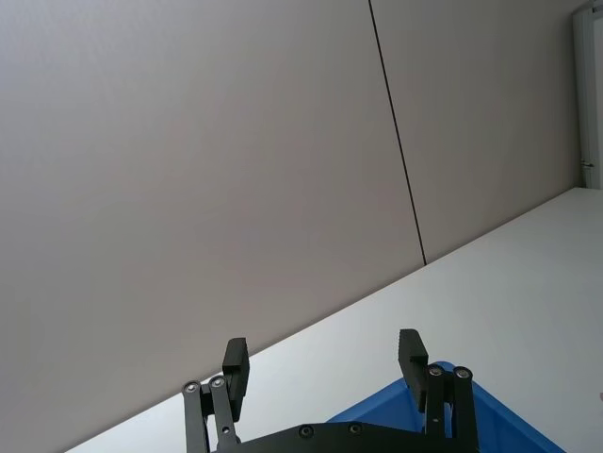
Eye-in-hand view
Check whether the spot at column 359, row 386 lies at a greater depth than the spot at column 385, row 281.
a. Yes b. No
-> b. No
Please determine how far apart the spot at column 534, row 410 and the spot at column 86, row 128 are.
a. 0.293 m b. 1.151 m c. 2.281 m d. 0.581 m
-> d. 0.581 m
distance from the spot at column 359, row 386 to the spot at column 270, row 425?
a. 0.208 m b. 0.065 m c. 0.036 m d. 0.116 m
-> d. 0.116 m
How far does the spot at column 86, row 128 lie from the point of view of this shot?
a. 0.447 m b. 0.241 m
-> a. 0.447 m
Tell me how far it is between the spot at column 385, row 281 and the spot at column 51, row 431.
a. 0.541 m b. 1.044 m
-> a. 0.541 m
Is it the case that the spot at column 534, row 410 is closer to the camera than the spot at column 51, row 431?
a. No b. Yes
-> b. Yes
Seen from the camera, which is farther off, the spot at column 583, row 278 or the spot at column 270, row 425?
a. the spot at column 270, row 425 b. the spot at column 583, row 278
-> b. the spot at column 583, row 278
